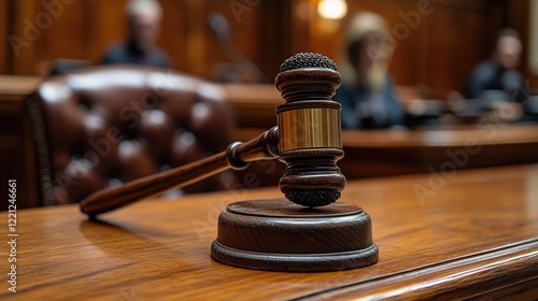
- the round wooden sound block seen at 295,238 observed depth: 60.3 cm
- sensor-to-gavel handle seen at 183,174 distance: 70.8 cm
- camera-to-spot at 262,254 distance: 60.9 cm
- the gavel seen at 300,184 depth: 63.0 cm
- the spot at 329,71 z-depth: 62.8 cm
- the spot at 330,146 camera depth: 63.3 cm
